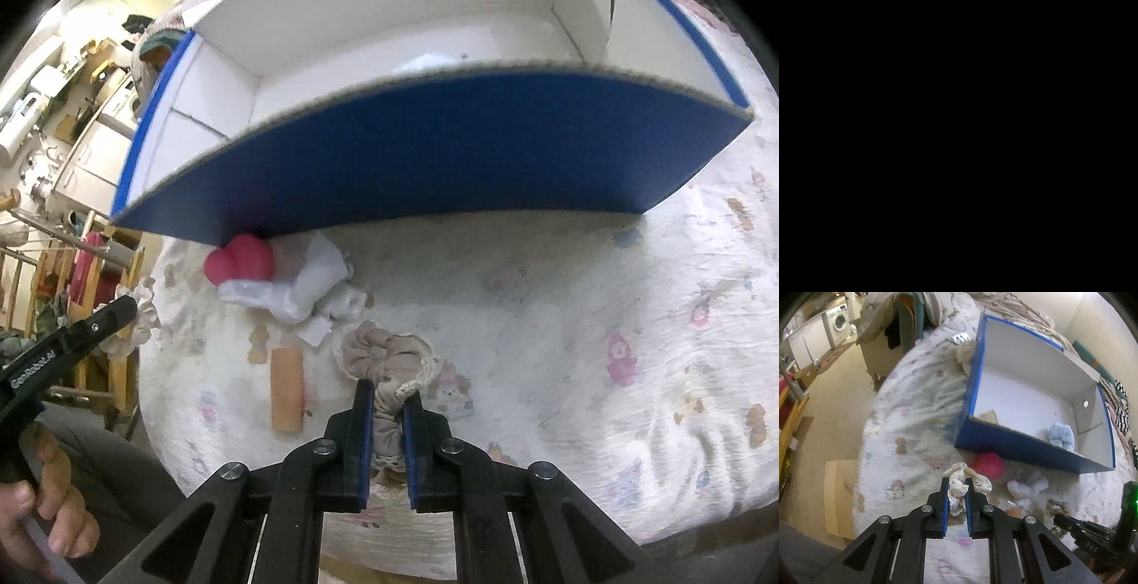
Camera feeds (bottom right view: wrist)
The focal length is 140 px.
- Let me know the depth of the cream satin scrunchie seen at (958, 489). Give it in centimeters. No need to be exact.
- Roughly 10 centimeters.
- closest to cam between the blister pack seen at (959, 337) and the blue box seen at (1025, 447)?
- The blue box is closest.
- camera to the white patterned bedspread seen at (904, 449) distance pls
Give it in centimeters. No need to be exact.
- The white patterned bedspread seen at (904, 449) sits about 21 centimeters away.
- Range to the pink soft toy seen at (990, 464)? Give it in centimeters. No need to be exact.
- Roughly 19 centimeters from the viewpoint.
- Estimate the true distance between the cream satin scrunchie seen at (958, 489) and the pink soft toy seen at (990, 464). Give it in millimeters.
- Just about 97 millimeters.
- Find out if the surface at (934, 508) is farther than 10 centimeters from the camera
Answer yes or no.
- No
